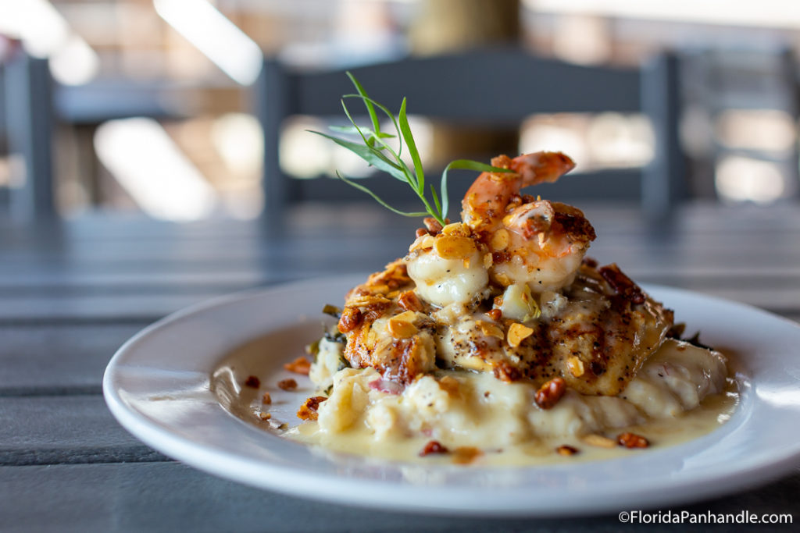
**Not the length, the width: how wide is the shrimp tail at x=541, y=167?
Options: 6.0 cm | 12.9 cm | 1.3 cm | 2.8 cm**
1.3 cm

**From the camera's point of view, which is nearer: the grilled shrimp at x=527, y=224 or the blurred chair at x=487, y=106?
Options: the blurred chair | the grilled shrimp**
the grilled shrimp

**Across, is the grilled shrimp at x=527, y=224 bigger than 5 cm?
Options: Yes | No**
No

